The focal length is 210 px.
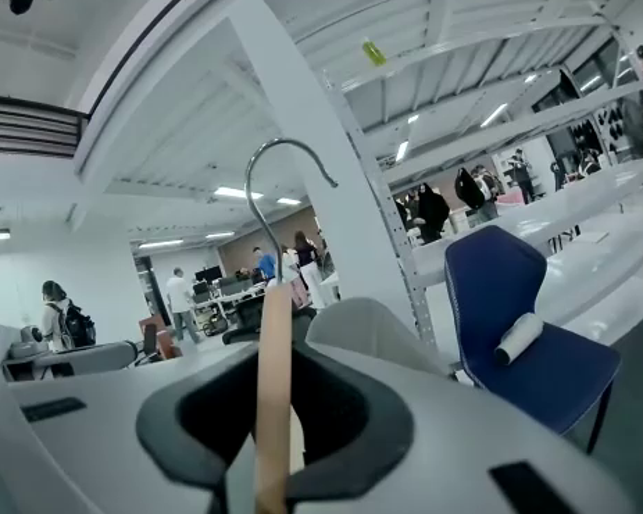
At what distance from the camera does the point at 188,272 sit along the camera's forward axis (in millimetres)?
3859

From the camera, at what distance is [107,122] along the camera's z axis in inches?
40.36

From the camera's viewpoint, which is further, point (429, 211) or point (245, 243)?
point (245, 243)

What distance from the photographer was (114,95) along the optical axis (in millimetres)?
842

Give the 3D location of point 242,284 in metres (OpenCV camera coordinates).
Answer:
(-1.607, 0.575, 4.077)

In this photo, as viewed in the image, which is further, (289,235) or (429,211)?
(289,235)

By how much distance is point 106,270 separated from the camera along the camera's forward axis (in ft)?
7.222

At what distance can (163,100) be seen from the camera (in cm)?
100.0

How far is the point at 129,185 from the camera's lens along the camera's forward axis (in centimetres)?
191.0

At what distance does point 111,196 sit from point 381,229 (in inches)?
132.20

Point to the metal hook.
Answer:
(281, 142)

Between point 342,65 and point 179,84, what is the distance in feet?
5.416

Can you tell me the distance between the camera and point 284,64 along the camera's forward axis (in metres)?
0.665

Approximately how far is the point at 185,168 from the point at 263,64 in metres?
2.357

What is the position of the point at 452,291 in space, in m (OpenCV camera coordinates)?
(0.389, 0.103, 0.591)

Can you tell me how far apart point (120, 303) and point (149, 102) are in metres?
2.984

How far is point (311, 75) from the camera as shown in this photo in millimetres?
653
